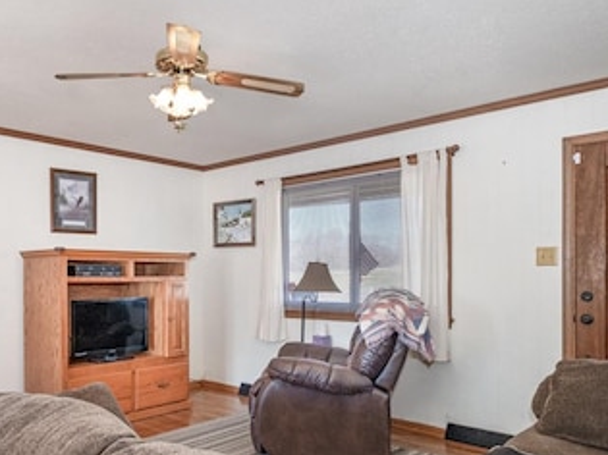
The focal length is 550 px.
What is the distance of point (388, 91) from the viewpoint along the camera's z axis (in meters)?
3.76

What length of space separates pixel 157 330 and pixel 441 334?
2416 millimetres

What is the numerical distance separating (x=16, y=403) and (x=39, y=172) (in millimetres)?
3706

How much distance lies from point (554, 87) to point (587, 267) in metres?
1.15

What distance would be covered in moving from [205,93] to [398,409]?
2.80 m

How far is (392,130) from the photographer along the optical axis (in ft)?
15.1

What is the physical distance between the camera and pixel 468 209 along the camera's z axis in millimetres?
4227

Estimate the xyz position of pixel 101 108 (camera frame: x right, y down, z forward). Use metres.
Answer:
(-1.44, -0.83, 3.76)

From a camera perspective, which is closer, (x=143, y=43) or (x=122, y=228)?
(x=143, y=43)

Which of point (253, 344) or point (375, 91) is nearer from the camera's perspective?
point (375, 91)

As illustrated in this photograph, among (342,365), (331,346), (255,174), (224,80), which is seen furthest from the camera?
(255,174)

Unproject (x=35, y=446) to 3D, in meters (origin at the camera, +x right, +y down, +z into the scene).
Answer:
(-0.52, 0.42, 0.95)

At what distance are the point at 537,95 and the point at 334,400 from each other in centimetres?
239

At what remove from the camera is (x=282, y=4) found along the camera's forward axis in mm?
2511

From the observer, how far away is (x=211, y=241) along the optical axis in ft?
18.9

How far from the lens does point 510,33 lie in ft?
9.92

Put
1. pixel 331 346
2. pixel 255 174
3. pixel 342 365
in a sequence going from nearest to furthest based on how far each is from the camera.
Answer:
pixel 342 365
pixel 331 346
pixel 255 174

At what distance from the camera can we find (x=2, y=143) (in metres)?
4.14

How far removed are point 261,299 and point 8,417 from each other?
411 cm

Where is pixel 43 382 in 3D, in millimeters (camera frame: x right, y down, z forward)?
(-2050, 1218, 3921)

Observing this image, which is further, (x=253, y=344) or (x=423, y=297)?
(x=253, y=344)

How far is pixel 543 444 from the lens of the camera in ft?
7.99

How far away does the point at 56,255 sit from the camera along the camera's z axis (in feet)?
13.0
